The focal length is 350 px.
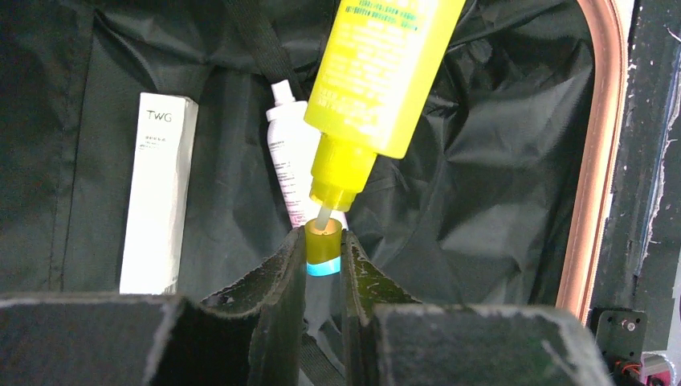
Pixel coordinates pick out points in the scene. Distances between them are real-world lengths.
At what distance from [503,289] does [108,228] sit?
1.067 feet

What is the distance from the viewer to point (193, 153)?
0.920ft

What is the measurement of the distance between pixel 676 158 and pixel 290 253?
0.497 m

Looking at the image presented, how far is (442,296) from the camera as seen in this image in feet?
1.026

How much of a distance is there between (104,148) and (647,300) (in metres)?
0.582

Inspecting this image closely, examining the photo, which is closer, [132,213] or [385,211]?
[132,213]

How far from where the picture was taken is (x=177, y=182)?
265mm

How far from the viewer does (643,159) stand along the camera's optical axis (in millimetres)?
389

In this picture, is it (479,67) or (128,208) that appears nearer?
(128,208)

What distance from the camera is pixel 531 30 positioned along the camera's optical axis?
0.275m

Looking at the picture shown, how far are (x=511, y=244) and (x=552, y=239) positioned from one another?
0.032 metres

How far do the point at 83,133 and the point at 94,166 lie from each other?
2.4 cm

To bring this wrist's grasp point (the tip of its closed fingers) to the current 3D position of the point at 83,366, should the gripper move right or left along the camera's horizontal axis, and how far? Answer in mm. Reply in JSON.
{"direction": "left", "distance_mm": 16}

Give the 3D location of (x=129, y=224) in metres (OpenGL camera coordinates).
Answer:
(-0.159, -0.022, -0.261)

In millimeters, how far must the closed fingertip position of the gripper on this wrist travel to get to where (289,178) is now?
130

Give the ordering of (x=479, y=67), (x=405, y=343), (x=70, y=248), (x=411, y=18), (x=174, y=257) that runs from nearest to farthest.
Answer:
(x=405, y=343) < (x=411, y=18) < (x=70, y=248) < (x=174, y=257) < (x=479, y=67)

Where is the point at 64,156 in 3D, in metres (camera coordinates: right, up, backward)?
(-0.184, 0.026, -0.230)

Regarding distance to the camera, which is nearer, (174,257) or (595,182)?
(595,182)

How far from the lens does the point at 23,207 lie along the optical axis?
21.1cm

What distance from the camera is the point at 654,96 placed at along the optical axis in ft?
1.263

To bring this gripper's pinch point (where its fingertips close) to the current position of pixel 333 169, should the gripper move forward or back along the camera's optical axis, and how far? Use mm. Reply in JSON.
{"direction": "back", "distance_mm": 21}

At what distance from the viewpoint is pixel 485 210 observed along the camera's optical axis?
0.305 m

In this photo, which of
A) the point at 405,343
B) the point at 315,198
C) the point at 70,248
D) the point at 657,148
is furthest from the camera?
the point at 657,148

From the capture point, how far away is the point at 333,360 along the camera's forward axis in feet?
1.035

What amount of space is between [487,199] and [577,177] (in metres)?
0.069

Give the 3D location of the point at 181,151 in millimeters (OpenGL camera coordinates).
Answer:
(-121, 33, -265)

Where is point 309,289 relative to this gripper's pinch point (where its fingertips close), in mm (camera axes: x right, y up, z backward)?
(-21, -68, -165)
